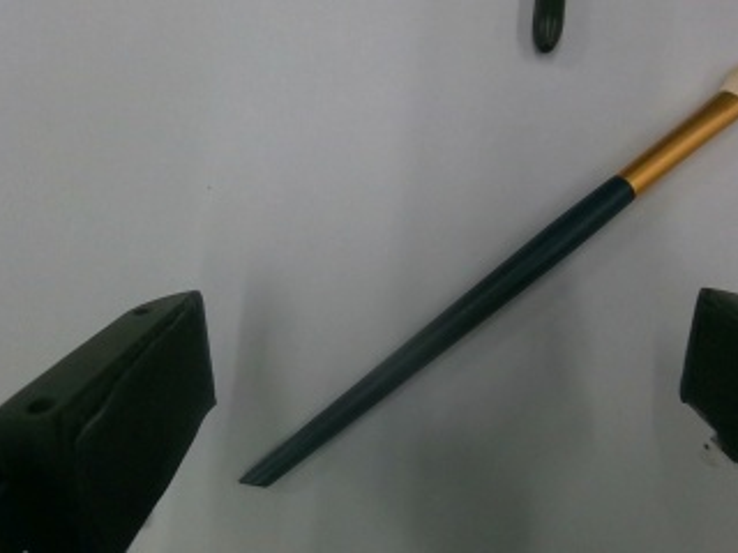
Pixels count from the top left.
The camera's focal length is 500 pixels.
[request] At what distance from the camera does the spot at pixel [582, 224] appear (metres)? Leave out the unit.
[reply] 0.113
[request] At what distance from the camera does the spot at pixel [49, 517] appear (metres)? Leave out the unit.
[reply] 0.059
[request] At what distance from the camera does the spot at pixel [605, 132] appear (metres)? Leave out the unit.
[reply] 0.121
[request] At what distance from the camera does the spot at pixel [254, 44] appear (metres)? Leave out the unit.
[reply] 0.127
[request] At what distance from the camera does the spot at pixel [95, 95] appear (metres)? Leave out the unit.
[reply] 0.127
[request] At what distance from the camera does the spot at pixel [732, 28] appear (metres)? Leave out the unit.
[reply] 0.123
